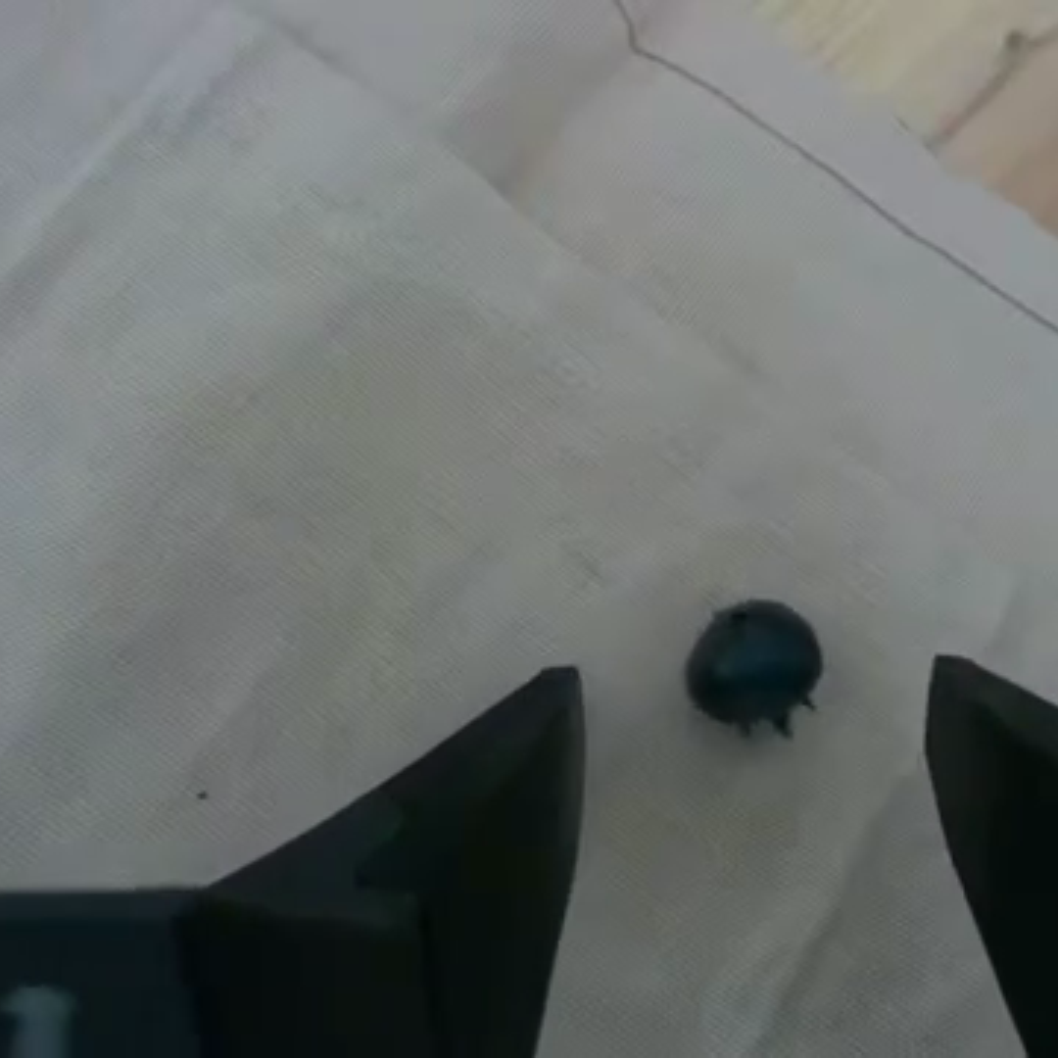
Tell me whether the small glossy dark berry at [753, 665] needs to go down or up in the image to reach the beige cloth at [330, 348].
Answer: up
The beige cloth at [330, 348] stays where it is. Does the small glossy dark berry at [753, 665] need to be moved left or right to reach it?
Answer: left
With the gripper fingers opening to 33 mm, is the small glossy dark berry at [753, 665] too wide to fit between them? Write 1 for yes and 0 for no.
Answer: 0
